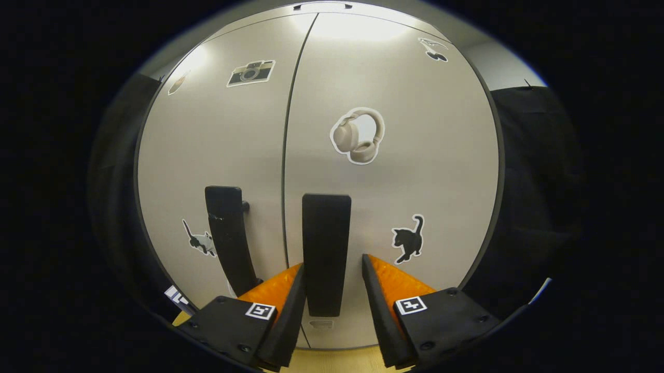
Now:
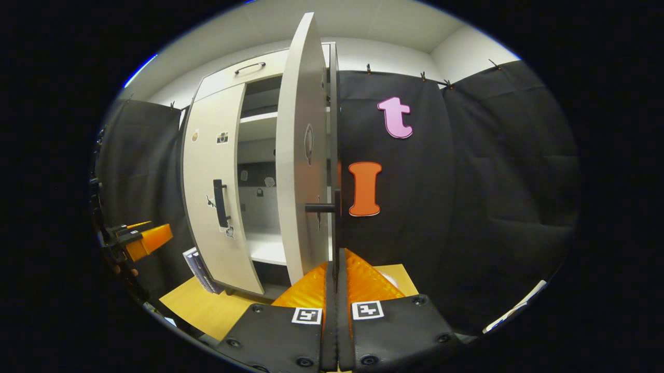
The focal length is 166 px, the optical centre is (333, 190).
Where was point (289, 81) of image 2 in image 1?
moved
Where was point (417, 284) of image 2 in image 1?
hidden
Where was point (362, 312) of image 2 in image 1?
on the gripper
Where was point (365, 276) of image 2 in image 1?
on the gripper
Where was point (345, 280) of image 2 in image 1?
on the gripper
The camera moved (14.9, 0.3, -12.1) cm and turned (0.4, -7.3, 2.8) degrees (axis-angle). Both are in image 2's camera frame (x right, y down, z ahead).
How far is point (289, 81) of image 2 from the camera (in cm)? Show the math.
Same point in image 1: it moved, so can't triangulate
Estimated depth ~ 12.2 cm
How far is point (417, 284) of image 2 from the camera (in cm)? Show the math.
Same point in image 1: hidden, so can't triangulate
Estimated depth ~ 100.4 cm
